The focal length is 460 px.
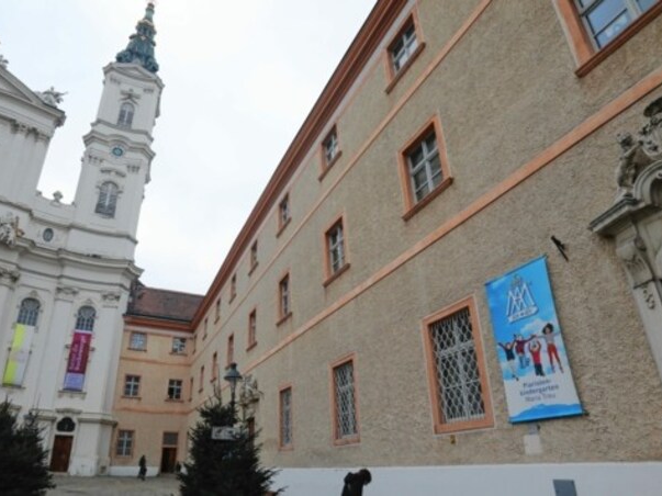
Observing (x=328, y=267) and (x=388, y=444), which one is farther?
(x=328, y=267)

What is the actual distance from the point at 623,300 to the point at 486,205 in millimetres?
2468

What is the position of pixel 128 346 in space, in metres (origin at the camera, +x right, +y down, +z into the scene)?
(-14.51, 7.05, 31.99)

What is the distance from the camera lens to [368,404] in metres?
9.36

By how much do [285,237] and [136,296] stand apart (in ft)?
87.4

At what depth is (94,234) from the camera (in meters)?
31.1

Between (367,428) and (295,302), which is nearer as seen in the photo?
(367,428)

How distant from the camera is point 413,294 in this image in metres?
8.53

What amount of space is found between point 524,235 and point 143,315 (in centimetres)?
3158

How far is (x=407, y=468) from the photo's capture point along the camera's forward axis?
785cm

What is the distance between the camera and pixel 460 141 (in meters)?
7.98

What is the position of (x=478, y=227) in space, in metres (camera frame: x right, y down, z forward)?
(2.24, -0.31, 7.32)

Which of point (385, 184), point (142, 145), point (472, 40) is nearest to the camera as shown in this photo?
point (472, 40)

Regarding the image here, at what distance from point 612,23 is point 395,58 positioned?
5492 mm

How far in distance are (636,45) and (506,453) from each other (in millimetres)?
5150

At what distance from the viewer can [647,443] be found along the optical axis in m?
4.72

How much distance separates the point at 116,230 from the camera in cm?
3192

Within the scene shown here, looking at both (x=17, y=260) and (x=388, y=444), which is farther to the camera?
(x=17, y=260)

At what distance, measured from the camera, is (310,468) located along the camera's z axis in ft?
37.5

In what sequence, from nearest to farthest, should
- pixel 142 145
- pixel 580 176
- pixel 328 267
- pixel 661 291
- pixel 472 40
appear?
1. pixel 661 291
2. pixel 580 176
3. pixel 472 40
4. pixel 328 267
5. pixel 142 145

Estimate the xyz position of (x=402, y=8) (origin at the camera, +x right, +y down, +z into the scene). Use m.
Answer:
(1.60, -5.47, 10.69)

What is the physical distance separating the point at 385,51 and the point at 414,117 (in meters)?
2.60

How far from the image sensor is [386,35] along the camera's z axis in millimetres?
11170
